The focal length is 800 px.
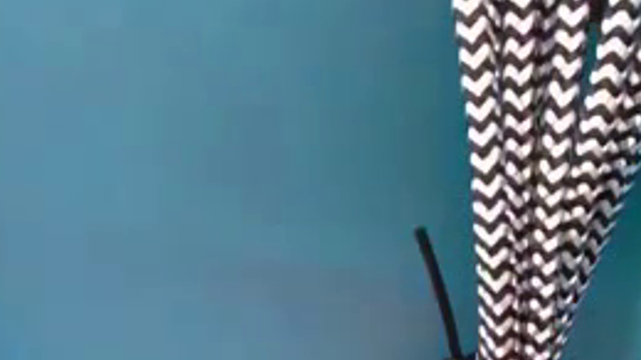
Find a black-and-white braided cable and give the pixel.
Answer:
(551, 126)

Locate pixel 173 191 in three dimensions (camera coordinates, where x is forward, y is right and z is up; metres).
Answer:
(0.142, -0.024, -0.002)

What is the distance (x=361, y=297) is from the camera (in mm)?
143

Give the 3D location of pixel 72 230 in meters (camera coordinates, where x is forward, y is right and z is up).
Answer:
(0.149, -0.043, -0.009)

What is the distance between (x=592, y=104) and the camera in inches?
3.12

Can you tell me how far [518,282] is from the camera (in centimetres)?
8.4

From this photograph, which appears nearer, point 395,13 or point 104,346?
point 395,13

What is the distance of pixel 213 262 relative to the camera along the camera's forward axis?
14.6 centimetres

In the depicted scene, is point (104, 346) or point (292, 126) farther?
point (104, 346)

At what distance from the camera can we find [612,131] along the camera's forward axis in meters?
0.079

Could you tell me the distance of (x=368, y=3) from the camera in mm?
124

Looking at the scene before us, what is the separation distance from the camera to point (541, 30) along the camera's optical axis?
8.2 cm

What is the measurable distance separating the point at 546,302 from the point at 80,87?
0.287 ft

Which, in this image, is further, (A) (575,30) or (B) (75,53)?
(B) (75,53)

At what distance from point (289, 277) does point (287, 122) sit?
0.093ft

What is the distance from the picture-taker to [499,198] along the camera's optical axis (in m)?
0.084

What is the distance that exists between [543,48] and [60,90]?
86mm

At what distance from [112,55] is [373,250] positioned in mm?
52
